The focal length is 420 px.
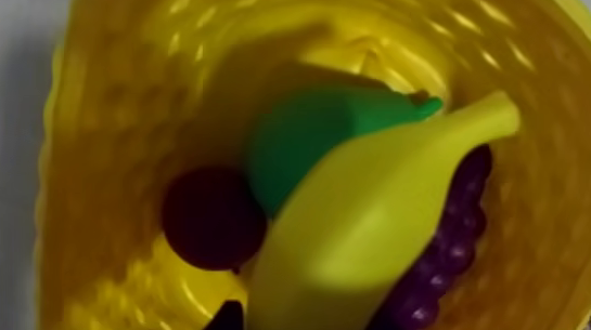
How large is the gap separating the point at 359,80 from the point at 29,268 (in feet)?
0.823

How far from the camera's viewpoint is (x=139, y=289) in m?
0.182

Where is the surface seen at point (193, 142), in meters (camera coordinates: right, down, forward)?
(-0.046, -0.010, 0.186)

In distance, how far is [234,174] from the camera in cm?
18.8

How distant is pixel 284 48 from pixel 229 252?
0.095 metres

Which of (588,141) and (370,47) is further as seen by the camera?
(370,47)

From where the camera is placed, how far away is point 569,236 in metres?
0.141

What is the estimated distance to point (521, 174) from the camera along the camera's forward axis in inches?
6.68

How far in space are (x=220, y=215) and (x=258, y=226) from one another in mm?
17

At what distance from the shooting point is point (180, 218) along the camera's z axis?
0.589ft

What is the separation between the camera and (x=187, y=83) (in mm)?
165

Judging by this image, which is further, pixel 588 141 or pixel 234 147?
pixel 234 147

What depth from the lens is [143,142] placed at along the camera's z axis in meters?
0.153

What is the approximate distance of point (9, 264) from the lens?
0.811ft

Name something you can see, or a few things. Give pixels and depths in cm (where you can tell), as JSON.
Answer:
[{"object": "green pear", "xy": [316, 137]}, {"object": "small red fruit", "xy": [212, 218], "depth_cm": 17.7}]

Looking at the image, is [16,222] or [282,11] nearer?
[282,11]

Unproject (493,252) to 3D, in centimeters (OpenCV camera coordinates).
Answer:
(9.4, 4.1, 18.0)

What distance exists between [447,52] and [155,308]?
186 millimetres
